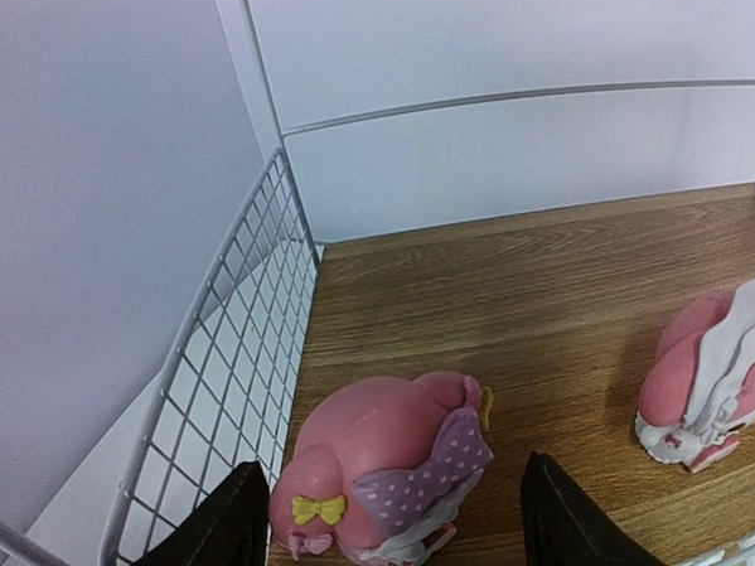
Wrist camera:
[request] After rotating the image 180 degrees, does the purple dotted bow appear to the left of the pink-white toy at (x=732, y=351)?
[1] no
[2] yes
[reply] [1]
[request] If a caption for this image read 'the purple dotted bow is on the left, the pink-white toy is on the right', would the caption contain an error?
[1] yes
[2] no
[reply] [2]
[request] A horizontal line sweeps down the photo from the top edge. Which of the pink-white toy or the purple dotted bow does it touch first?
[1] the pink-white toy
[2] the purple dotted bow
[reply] [1]
